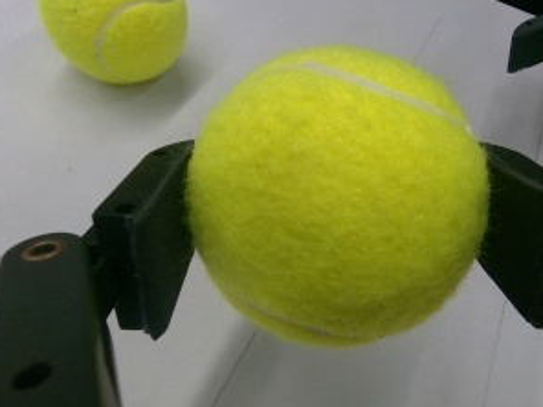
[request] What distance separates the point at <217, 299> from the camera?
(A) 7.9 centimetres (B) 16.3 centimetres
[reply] (B) 16.3 centimetres
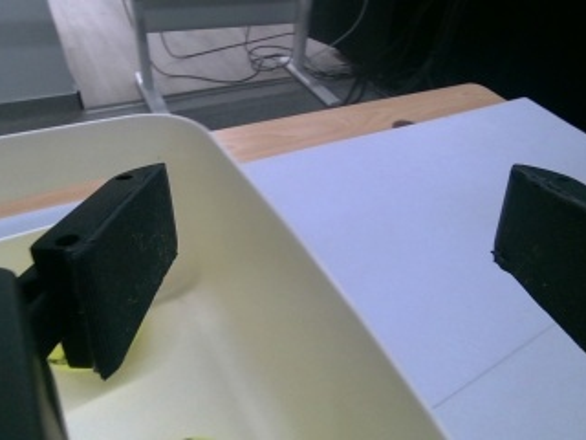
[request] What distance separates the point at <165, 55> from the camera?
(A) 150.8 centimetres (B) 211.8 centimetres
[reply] (B) 211.8 centimetres
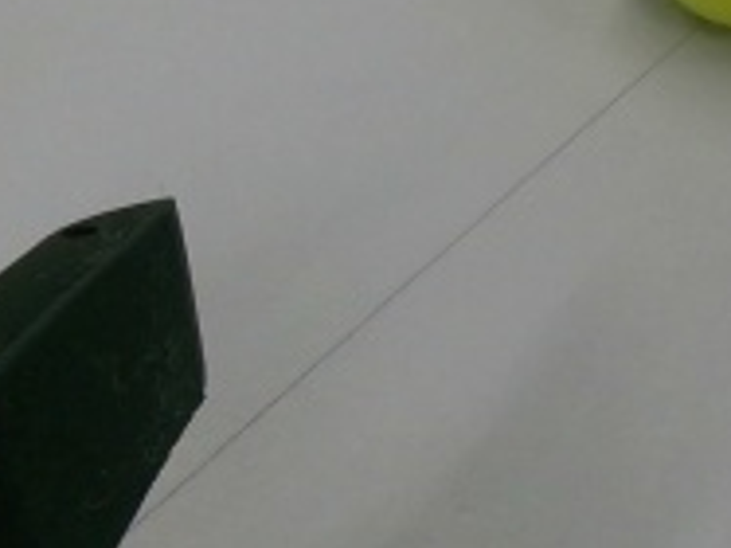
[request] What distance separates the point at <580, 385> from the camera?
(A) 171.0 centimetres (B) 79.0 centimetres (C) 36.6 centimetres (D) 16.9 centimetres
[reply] (D) 16.9 centimetres
